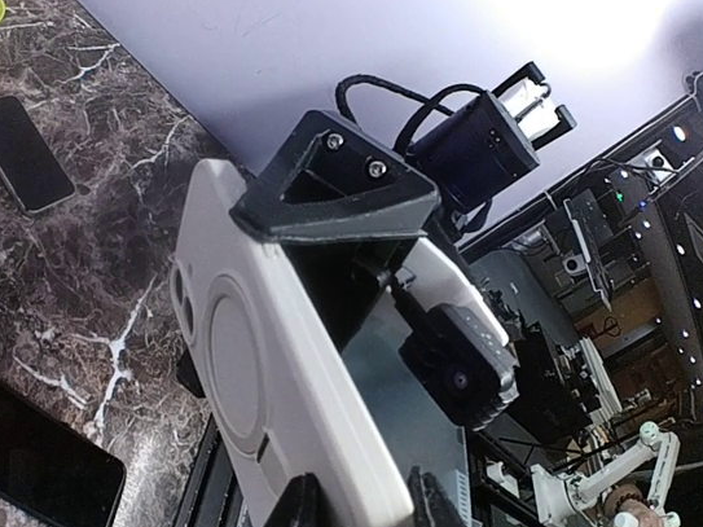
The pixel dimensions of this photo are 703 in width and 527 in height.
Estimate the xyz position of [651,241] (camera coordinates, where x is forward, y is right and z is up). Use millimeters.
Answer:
(5453, 4373, 308)

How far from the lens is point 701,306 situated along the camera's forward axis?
473.4 cm

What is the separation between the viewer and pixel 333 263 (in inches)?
8.05

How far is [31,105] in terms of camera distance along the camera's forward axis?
39.1 cm

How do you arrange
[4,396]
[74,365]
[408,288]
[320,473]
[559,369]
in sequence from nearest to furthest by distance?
1. [320,473]
2. [408,288]
3. [4,396]
4. [74,365]
5. [559,369]

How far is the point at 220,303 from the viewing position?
13.8 centimetres

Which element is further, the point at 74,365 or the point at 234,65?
the point at 234,65

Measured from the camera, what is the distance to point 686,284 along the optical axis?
4892 mm

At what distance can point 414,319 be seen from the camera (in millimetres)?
204

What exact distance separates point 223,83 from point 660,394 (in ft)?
21.046

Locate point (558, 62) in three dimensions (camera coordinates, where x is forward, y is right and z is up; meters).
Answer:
(0.617, 0.336, 0.325)

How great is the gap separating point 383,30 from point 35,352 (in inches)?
24.58

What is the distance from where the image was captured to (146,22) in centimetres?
63.3

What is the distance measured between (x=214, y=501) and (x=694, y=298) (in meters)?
6.655

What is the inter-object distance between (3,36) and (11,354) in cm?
41.1

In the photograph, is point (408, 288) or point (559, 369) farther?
point (559, 369)

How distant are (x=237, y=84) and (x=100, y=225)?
0.389 m

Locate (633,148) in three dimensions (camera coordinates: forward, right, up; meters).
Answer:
(0.666, 0.504, 0.205)

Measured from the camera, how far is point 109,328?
360mm

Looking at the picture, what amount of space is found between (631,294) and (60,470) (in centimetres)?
726.3

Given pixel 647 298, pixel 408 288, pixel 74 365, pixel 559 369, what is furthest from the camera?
pixel 647 298

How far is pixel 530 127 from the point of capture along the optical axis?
43.3cm

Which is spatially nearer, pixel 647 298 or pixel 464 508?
pixel 464 508
